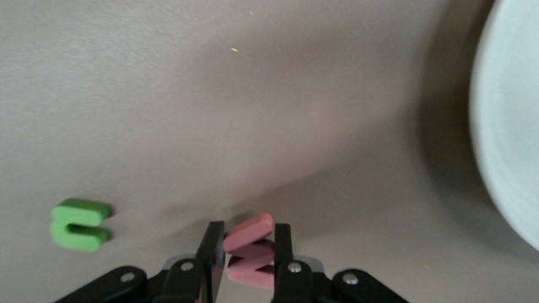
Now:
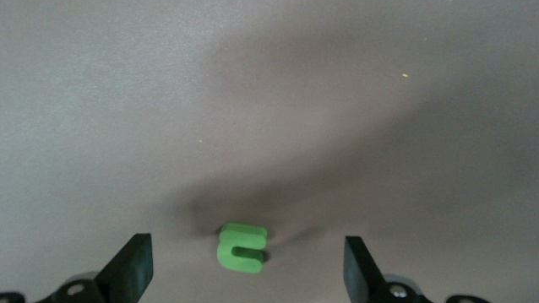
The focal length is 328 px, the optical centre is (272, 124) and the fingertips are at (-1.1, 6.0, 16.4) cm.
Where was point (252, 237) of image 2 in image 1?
[87, 214]
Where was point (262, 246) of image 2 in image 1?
[96, 223]
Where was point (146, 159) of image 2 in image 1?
out of view
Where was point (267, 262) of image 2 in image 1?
[110, 241]
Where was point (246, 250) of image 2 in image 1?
[84, 228]
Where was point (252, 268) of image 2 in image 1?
[88, 247]
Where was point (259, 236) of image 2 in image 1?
[95, 213]
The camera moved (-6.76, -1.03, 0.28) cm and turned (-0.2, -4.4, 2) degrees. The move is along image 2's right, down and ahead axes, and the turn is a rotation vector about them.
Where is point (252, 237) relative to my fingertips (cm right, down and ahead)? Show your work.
Match in image 1: (87, 214)
Lens distortion: small
Without the rotation = (87, 214) rotated by (0.2, 4.4, -2) degrees = (122, 215)
Shift in x = 122 − 252 = -130 px
Pixels from centre = 122 − 272 = -150 px
Depth = (focal length × move right − pixels from centre × move ahead) / shift = (328 × (-6.76) − (-150) × 0.28) / (-130) = (-2217.28 − (-42)) / (-130) = -2175.28 / (-130) = 16.7 cm
Right of the camera = (x − centre x) × depth / focal length = (252 − 272) × 16.7 / 328 = -1.0 cm
Down from the camera = (y − centre y) × depth / focal length = (237 − 124) × 16.7 / 328 = 5.8 cm
Offset = (right, down, depth) − fingertips = (-1.0, 5.8, 16.7) − (-1.1, 6.0, 16.4) = (0.1, -0.2, 0.3) cm
Between the fingers? yes
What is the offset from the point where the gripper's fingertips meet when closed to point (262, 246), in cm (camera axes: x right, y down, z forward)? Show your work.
Match in image 1: (96, 223)
Lens distortion: small
Without the rotation = (96, 223) rotated by (0.2, 4.4, -2) degrees = (131, 224)
Shift in x = 131 − 262 = -131 px
Pixels from centre = 131 − 272 = -141 px
Depth = (focal length × move right − pixels from centre × move ahead) / shift = (328 × (-6.76) − (-141) × 0.28) / (-131) = (-2217.28 − (-39.48)) / (-131) = -2177.8 / (-131) = 16.6 cm
Right of the camera = (x − centre x) × depth / focal length = (262 − 272) × 16.6 / 328 = -0.5 cm
Down from the camera = (y − centre y) × depth / focal length = (246 − 124) × 16.6 / 328 = 6.2 cm
Offset = (right, down, depth) − fingertips = (-0.5, 6.2, 16.6) − (-1.1, 6.0, 16.4) = (0.6, 0.2, 0.2) cm
Between the fingers? yes
